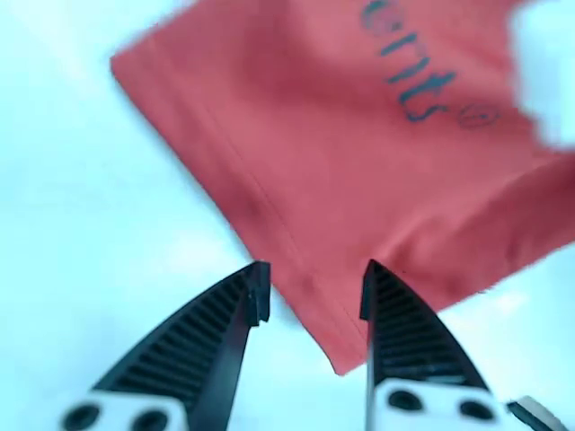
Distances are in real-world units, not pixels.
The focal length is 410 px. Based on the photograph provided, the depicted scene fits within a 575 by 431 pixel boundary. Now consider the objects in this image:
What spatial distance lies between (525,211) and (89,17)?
0.18 metres

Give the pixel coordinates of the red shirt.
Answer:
(359,135)

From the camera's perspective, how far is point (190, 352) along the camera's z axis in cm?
9.2

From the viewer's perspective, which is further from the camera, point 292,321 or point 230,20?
point 292,321

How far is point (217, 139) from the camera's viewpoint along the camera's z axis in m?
0.15

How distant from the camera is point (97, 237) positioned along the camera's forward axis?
0.17 meters

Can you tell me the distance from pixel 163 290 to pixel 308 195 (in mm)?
75

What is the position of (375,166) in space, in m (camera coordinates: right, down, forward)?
(0.039, -0.017, 0.163)

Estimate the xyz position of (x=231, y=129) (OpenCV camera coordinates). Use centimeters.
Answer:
(-1.8, -3.0, 15.4)

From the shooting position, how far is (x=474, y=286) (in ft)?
0.59

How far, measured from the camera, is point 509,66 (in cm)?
14.7

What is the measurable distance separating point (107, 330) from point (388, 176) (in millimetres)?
141

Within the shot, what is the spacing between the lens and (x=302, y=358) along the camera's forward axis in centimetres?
20.1

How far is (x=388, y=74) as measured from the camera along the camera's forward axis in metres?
0.15

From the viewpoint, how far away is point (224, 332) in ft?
0.33
